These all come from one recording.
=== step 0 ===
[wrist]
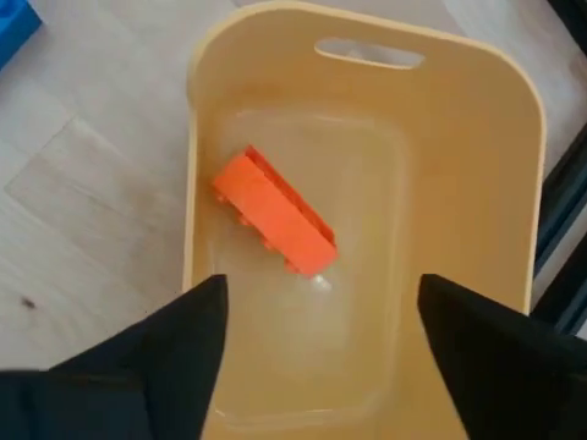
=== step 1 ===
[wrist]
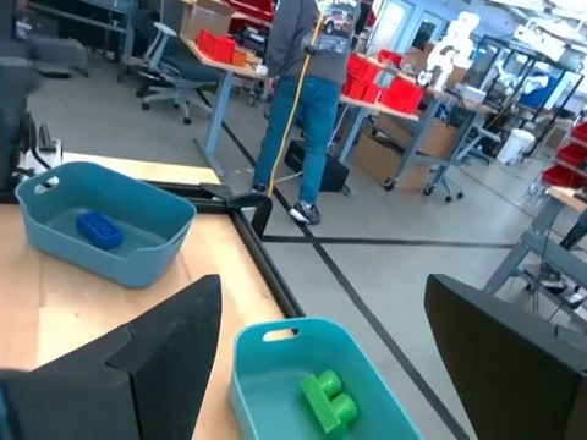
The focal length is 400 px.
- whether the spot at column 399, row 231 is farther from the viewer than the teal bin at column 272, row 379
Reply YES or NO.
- YES
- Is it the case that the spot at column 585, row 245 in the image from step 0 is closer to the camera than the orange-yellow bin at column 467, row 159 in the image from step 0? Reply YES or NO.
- NO
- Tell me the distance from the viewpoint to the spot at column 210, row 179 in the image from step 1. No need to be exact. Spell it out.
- Thirty-three inches
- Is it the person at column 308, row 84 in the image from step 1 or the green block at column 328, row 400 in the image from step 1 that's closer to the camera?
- The green block
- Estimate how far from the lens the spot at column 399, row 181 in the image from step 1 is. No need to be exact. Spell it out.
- One hundred forty-two inches
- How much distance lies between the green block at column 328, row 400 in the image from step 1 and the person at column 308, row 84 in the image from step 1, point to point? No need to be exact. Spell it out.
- Seventy-six inches
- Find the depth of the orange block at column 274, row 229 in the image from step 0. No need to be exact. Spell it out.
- Seven inches
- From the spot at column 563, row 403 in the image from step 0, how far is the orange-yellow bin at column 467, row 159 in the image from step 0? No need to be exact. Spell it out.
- Six inches
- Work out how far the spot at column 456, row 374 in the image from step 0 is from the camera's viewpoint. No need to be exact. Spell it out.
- Three inches
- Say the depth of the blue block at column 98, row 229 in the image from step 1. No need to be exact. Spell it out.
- Twenty-one inches
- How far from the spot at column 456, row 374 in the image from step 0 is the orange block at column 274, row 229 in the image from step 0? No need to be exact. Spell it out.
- Four inches
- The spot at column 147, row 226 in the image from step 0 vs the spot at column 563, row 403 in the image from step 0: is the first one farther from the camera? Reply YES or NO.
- YES
